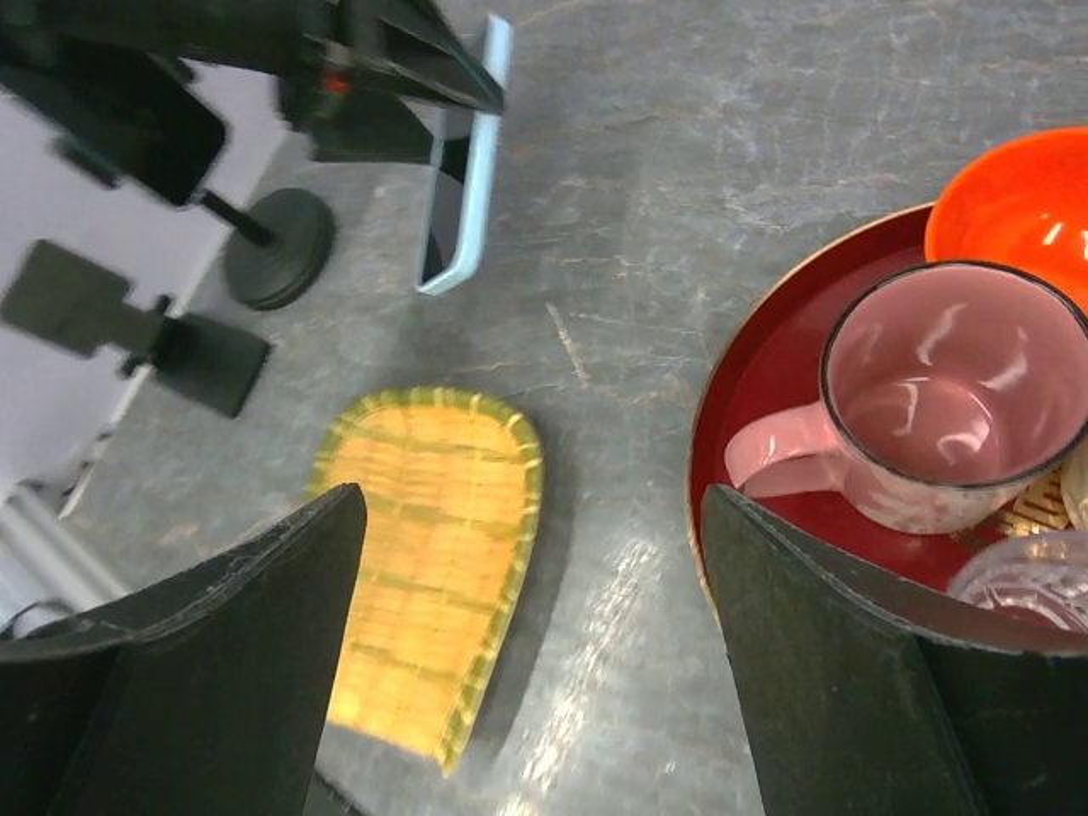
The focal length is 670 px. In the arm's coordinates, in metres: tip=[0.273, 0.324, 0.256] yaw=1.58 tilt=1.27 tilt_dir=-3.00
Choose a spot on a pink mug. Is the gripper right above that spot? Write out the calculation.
Pink mug: pixel (952, 390)
Going straight down, the gripper lands at: (709, 598)
Error right in the image ≈ 0.129 m
Error up in the image ≈ 0.087 m
Image right, in the arm's axes = (cos(yaw), sin(yaw)) = (cos(1.58), sin(1.58)) = (-0.009, 1.000)
Image up, in the arm's axes = (-sin(yaw), cos(yaw)) = (-1.000, -0.009)
Move = error right × image right + error up × image up = 0.129 × (-0.009, 1.000) + 0.087 × (-1.000, -0.009) = (-0.088, 0.128) m
New position = tip + move = (0.273, 0.324) + (-0.088, 0.128) = (0.185, 0.452) m
Distance to move = √((-0.088)² + 0.128²) = 0.155 m
Lined up (within 0.02 m)? 0.155 ≥ 0.02, so no
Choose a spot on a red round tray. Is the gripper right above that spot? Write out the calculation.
Red round tray: pixel (765, 400)
Going straight down, the gripper lands at: (709, 598)
Error right in the image ≈ 0.043 m
Error up in the image ≈ 0.104 m
Image right, in the arm's axes = (cos(yaw), sin(yaw)) = (cos(1.58), sin(1.58)) = (-0.009, 1.000)
Image up, in the arm's axes = (-sin(yaw), cos(yaw)) = (-1.000, -0.009)
Move = error right × image right + error up × image up = 0.043 × (-0.009, 1.000) + 0.104 × (-1.000, -0.009) = (-0.104, 0.042) m
New position = tip + move = (0.273, 0.324) + (-0.104, 0.042) = (0.169, 0.366) m
Distance to move = √((-0.104)² + 0.042²) = 0.112 m
Lined up (within 0.02 m)? 0.112 ≥ 0.02, so no
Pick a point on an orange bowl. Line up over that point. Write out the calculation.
Orange bowl: pixel (1020, 204)
Going straight down, the gripper lands at: (709, 598)
Error right in the image ≈ 0.173 m
Error up in the image ≈ 0.169 m
Image right, in the arm's axes = (cos(yaw), sin(yaw)) = (cos(1.58), sin(1.58)) = (-0.009, 1.000)
Image up, in the arm's axes = (-sin(yaw), cos(yaw)) = (-1.000, -0.009)
Move = error right × image right + error up × image up = 0.173 × (-0.009, 1.000) + 0.169 × (-1.000, -0.009) = (-0.171, 0.171) m
New position = tip + move = (0.273, 0.324) + (-0.171, 0.171) = (0.102, 0.495) m
Distance to move = √((-0.171)² + 0.171²) = 0.242 m
Lined up before the move (within 0.02 m)? 0.242 ≥ 0.02, so no
